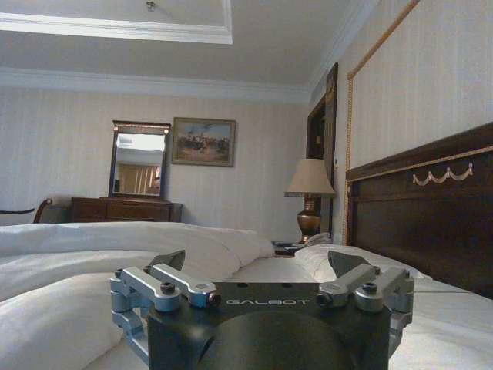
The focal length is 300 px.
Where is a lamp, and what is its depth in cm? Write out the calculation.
Pixel: (310, 184)
Endpoints: (299, 159), (319, 225)
Span in pixels = sqrt((319 - 299)^2 + (225 - 159)^2) = 69 px
True span ≈ 57.7 cm
Depth = focal length * true span / span in pixels = 300 * 57.7 / 69 = 250.9 cm
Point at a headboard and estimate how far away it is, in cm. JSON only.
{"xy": [434, 227], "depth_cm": 116.6}
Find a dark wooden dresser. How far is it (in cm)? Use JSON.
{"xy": [88, 210], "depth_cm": 328.3}
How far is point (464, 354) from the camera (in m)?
0.471
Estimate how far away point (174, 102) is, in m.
3.853
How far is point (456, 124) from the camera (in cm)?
112.7
